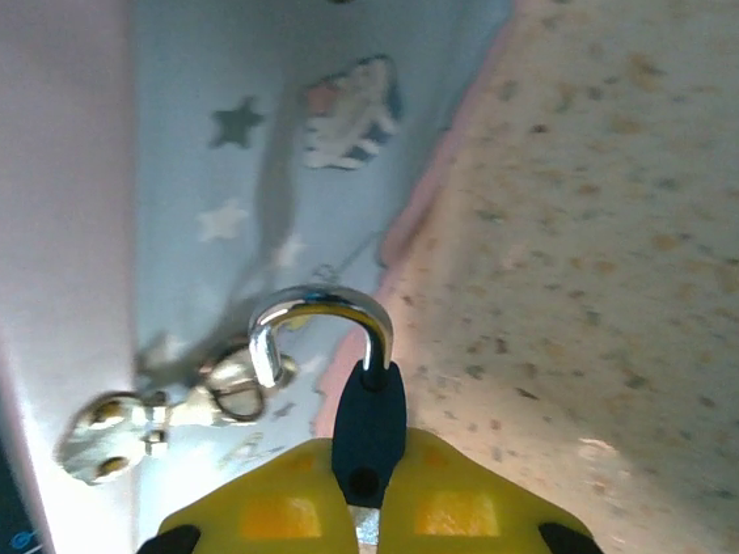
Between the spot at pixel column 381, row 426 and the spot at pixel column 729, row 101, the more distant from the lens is the spot at pixel column 381, row 426.
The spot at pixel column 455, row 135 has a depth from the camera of 92 mm.
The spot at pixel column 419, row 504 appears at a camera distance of 69 mm.
